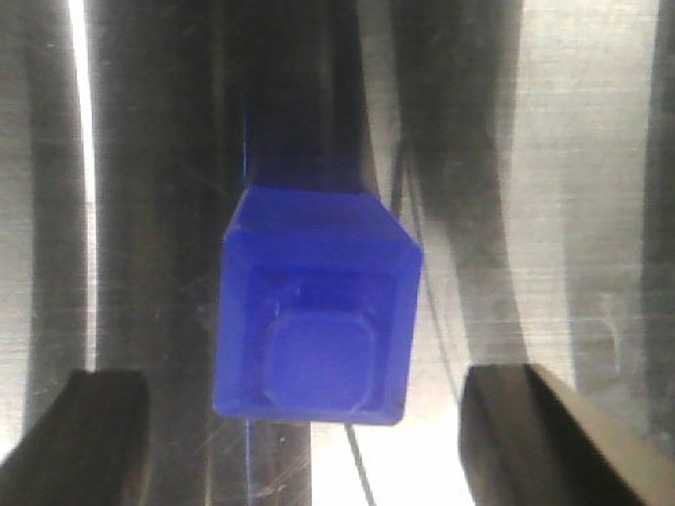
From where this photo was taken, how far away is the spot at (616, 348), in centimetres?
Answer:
23.6 cm from the camera.
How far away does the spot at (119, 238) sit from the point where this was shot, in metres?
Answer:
0.217 m.
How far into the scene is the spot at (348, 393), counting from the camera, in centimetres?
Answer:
About 15.0 cm.
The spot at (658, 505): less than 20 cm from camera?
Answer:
Yep
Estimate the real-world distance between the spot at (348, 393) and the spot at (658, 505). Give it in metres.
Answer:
Roughly 0.082 m.
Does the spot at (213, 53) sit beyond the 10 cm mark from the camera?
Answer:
Yep
